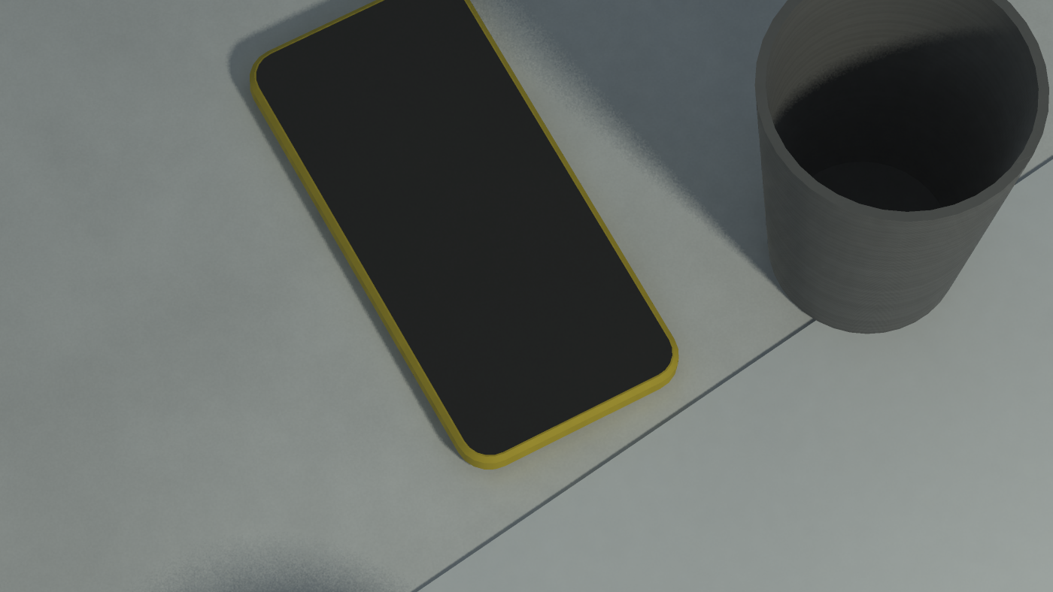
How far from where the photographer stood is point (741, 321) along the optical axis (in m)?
1.44

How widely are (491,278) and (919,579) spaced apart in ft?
0.51

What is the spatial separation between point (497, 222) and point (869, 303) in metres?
0.12

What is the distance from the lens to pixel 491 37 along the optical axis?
1.47 meters

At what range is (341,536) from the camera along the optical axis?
141.1 centimetres

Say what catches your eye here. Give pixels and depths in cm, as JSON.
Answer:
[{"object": "cup", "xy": [890, 146], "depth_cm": 144.9}]

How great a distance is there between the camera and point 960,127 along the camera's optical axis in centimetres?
141.8

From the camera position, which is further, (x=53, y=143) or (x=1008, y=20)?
(x=53, y=143)

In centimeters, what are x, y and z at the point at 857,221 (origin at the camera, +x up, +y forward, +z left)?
(2.1, 134.2, -9.1)

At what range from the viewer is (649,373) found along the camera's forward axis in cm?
142.5

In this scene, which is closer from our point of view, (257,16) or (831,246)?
(831,246)

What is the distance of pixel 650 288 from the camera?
1.45m

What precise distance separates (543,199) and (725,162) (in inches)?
2.30

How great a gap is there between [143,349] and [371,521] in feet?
0.28

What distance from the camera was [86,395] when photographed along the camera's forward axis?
1425 mm

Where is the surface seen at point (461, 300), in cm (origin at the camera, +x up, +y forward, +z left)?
(-0.1, 143.2, 1.9)

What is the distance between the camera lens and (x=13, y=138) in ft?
4.78
